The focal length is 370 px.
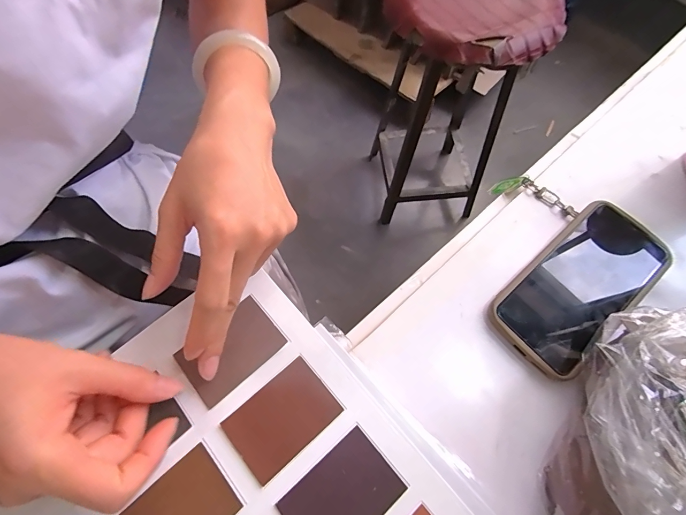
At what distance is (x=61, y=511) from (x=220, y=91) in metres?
0.282

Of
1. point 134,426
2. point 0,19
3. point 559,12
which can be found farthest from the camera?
point 559,12

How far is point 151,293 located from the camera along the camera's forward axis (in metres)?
0.243

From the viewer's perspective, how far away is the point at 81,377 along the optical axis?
7.93 inches

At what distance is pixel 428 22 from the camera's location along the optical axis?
70.1 centimetres

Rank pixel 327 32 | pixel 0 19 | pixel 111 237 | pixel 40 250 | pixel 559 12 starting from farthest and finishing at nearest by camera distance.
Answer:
pixel 327 32, pixel 559 12, pixel 111 237, pixel 40 250, pixel 0 19

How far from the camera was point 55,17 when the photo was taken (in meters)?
0.174

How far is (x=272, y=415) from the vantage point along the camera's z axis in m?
0.250

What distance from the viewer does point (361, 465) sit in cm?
23.7

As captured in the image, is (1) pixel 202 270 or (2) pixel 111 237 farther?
(2) pixel 111 237

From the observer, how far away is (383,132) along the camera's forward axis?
119.3 centimetres

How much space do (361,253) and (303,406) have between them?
35.91 inches

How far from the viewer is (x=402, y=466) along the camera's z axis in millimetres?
239

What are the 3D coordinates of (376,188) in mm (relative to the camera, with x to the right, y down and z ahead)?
(121, -245, 1323)

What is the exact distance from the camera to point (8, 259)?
0.247m

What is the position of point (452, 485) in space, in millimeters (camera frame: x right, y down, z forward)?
(70, 145, 236)

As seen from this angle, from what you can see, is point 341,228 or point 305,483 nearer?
point 305,483

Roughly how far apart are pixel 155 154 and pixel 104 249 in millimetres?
114

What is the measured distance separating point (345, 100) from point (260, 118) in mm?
1308

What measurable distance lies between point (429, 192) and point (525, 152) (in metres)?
0.454

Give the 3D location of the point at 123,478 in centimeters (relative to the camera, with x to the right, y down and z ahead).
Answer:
(-11.1, 11.2, 18.8)

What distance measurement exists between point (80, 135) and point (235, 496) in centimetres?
23.7

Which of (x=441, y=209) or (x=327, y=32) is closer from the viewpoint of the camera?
(x=441, y=209)
